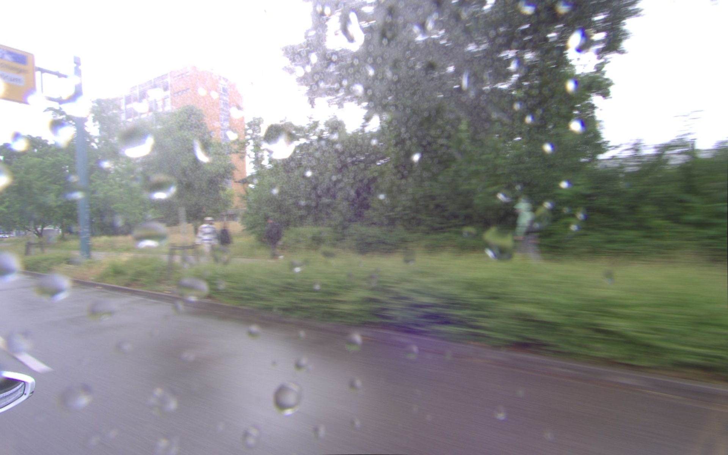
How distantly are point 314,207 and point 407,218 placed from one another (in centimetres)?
1407

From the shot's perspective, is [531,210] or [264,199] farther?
[264,199]

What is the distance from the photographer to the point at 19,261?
17.1 m

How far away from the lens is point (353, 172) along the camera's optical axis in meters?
27.4

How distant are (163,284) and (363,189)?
19305 millimetres

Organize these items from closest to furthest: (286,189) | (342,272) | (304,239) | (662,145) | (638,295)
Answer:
1. (638,295)
2. (342,272)
3. (662,145)
4. (304,239)
5. (286,189)

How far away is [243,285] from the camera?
736 cm

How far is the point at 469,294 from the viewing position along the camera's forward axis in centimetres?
476

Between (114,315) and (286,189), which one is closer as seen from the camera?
(114,315)

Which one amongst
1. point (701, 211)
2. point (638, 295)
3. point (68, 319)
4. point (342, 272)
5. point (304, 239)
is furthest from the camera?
point (304, 239)

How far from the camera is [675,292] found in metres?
3.71

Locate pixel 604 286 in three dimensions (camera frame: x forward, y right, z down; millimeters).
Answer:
(4157, 2683, 558)

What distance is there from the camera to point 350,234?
14077 millimetres

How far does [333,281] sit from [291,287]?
2.97ft

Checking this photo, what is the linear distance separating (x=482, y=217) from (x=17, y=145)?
9382 centimetres

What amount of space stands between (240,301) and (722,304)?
22.5 ft

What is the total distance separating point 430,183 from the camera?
12.7 meters

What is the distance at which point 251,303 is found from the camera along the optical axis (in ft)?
23.4

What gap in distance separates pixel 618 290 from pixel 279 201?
17.8 meters

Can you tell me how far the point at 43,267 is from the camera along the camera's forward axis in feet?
48.0

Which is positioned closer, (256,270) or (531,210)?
(256,270)

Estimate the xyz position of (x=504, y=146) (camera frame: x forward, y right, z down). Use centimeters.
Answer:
(1060, 399, -241)

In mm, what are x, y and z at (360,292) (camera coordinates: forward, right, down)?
(5629, -59, 837)
